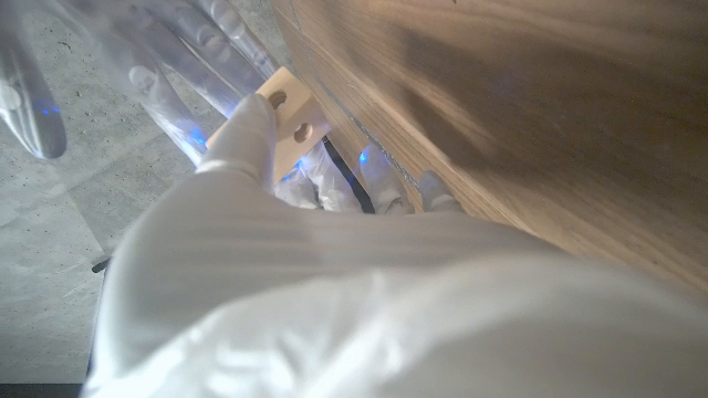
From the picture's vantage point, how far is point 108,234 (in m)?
0.76

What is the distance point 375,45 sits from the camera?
230mm

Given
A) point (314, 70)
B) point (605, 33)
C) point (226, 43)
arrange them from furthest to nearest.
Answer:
point (314, 70) → point (226, 43) → point (605, 33)

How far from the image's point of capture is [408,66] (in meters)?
0.20

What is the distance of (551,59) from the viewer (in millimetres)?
102

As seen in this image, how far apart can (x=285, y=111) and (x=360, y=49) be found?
170mm

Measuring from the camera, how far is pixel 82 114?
21.62 inches

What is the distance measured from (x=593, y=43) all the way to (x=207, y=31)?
0.23 meters

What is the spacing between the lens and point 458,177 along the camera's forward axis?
0.686ft

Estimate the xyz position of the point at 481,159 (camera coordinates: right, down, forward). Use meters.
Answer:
(0.093, -0.029, 0.171)

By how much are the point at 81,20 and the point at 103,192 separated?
28.88 inches

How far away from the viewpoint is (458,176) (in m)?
0.21

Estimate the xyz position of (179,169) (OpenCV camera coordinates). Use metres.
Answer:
(-0.505, -0.099, 0.737)

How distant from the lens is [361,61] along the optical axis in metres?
0.28

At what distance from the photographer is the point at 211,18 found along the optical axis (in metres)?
0.18

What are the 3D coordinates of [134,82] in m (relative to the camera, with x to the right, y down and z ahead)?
(-0.141, -0.075, 0.162)

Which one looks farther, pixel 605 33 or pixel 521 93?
pixel 521 93

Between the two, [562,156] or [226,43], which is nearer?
[562,156]

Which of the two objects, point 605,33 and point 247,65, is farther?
point 247,65

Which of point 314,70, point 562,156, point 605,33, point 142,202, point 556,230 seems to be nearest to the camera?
point 605,33

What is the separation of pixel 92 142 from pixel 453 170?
807 millimetres

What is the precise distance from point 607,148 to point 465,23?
86 millimetres

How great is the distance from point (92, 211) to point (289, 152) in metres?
0.88
